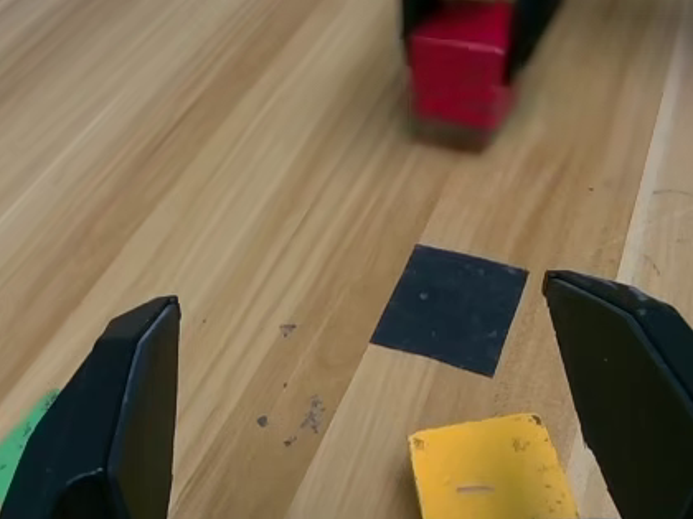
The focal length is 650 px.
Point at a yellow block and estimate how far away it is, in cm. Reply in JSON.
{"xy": [485, 480], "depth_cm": 18.3}
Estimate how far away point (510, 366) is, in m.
0.244
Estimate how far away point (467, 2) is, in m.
0.289
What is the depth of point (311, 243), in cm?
30.5
